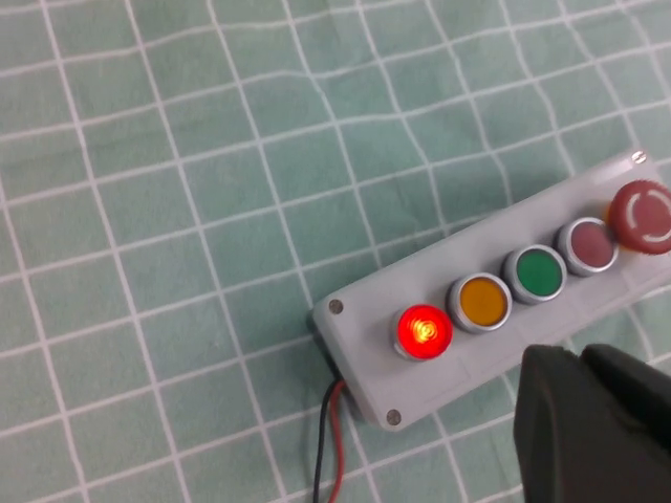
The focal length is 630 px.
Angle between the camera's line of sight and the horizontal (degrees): 73°
